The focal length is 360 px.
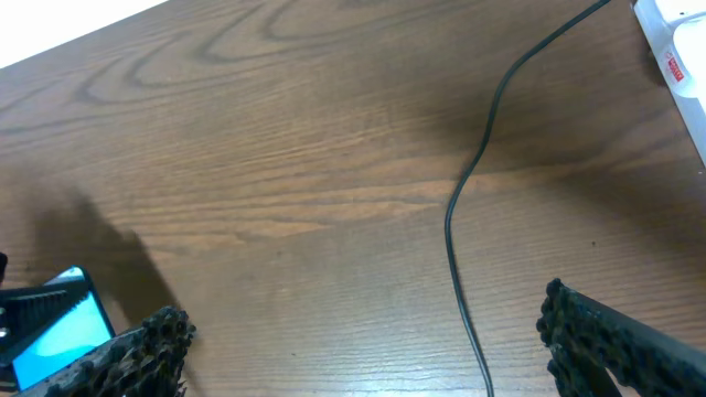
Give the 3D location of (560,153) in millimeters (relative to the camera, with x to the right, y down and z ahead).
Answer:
(180, -37, 303)

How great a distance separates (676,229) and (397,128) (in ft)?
0.773

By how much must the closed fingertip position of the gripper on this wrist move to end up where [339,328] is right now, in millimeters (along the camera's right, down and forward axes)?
(-9, 85, 230)

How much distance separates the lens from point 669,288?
262 millimetres

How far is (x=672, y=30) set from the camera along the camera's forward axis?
0.273m

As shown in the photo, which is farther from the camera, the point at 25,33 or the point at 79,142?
the point at 25,33

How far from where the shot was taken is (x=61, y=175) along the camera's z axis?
18.59 inches

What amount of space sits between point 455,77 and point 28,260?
56.2cm

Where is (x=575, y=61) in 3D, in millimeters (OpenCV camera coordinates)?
(201, -121, 316)

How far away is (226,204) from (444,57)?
0.892 ft

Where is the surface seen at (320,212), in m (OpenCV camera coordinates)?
(-0.029, 0.015, 0.354)

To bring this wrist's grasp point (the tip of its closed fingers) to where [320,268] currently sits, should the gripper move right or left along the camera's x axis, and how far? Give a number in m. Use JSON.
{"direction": "left", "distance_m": 0.028}

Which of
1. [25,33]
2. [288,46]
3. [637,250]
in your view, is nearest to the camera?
[637,250]

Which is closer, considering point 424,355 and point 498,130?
point 424,355

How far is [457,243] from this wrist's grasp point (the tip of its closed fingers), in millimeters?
236

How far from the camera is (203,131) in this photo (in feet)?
1.374

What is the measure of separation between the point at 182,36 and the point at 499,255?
459 mm

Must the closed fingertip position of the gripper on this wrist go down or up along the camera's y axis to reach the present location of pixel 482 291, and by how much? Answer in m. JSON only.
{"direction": "down", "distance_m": 0.044}

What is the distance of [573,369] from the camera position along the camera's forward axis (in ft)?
0.268

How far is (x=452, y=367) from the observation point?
292 mm

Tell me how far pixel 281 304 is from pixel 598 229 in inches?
11.10

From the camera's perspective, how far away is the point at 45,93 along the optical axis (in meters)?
0.519

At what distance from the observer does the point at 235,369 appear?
344 mm

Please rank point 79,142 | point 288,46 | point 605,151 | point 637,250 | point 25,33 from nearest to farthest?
point 637,250
point 605,151
point 288,46
point 79,142
point 25,33

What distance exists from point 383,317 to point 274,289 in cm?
11.1

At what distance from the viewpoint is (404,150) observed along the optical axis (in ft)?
1.129

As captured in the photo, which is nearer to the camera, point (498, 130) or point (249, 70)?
point (498, 130)
